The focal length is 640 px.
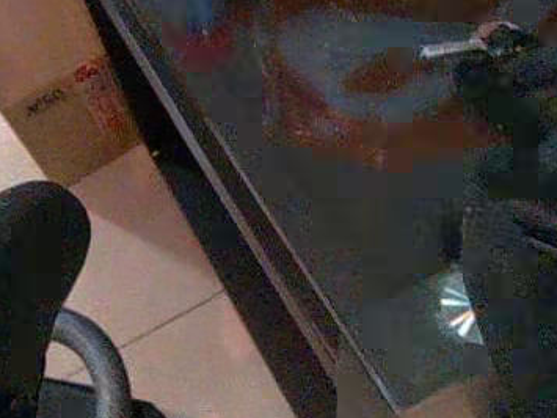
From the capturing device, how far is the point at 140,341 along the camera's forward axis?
2.728ft

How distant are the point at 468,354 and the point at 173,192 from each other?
0.738 metres

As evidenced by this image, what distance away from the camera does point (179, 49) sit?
0.324 meters

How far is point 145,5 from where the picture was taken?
0.343 m

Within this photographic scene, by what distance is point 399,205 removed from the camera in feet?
0.860

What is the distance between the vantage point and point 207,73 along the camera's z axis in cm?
31.3

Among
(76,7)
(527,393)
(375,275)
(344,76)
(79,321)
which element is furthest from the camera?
(76,7)

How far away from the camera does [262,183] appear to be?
279mm

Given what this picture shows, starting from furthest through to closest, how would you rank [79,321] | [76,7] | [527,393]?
[76,7]
[79,321]
[527,393]

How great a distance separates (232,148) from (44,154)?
26.98 inches

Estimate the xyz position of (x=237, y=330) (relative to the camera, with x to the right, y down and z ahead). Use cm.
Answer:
(-5.6, 16.0, 83.8)

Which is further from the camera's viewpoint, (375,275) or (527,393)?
(375,275)

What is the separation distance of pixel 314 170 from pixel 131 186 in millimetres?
696

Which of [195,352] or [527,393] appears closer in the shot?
[527,393]

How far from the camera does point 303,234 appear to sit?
0.264 metres

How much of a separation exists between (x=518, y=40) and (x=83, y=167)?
798 millimetres

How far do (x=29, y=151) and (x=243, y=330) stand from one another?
1.285 feet

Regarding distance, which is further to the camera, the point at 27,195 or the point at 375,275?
the point at 375,275

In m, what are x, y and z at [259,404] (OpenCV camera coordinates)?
(-0.026, 0.243, 0.800)

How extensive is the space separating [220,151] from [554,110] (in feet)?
0.477

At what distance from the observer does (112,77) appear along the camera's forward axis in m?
0.865

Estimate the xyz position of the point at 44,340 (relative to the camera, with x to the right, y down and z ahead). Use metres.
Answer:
(-0.032, 0.018, 0.085)

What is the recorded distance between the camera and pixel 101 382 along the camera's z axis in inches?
14.33
